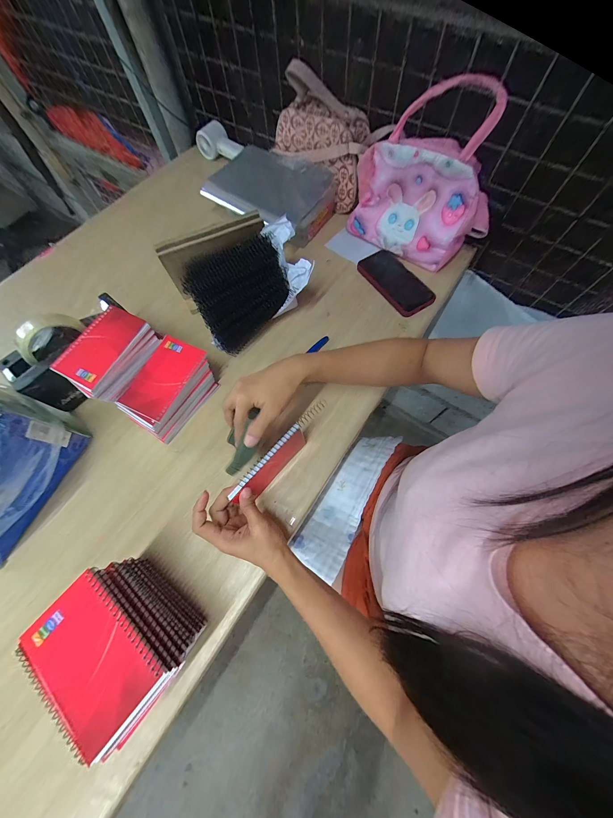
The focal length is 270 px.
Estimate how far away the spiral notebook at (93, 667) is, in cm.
25.9
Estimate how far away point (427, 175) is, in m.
0.420
